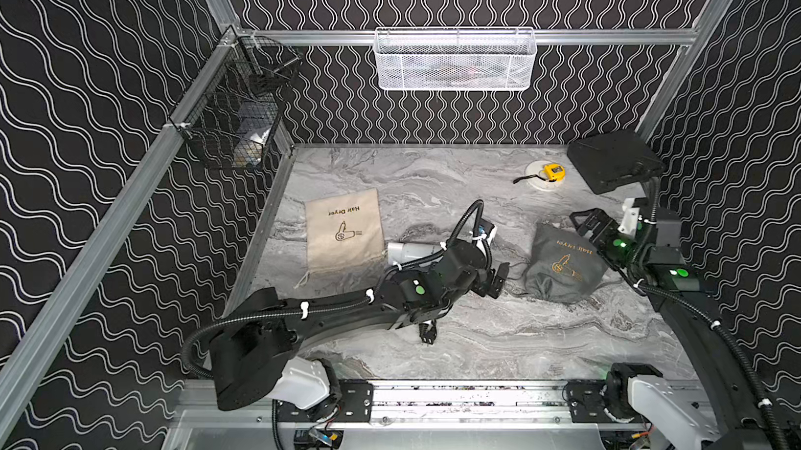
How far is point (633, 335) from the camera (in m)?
0.846
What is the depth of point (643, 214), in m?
0.624
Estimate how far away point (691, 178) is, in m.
0.982
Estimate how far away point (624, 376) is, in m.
0.663
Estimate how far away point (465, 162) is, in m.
1.189
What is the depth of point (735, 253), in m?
0.821
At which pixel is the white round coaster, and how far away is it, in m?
(536, 167), 1.168 m
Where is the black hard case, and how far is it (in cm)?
(601, 161), 113.2 cm
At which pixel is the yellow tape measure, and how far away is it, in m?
(555, 172), 1.126 m
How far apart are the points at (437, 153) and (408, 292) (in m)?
0.688
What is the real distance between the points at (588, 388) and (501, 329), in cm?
21.2
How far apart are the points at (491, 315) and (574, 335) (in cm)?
19.7
